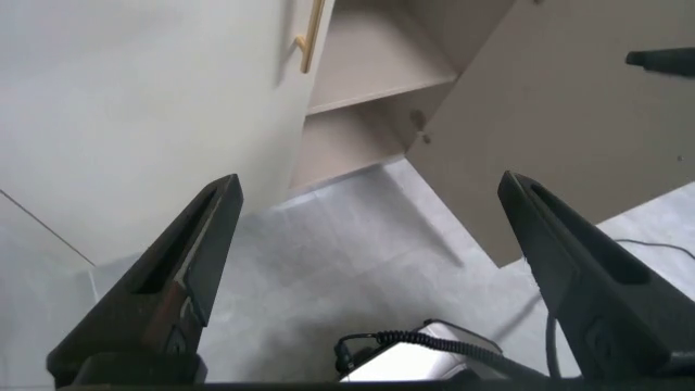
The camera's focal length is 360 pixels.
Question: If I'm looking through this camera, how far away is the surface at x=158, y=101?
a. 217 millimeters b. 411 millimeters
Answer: b.

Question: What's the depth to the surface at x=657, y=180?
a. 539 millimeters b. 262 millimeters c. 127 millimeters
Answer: a.

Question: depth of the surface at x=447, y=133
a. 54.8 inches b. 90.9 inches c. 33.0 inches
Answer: c.

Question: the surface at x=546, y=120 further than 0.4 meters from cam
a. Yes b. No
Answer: a.

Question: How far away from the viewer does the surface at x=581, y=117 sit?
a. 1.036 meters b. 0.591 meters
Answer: b.

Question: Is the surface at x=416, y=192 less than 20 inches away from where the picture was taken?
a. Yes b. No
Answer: b.

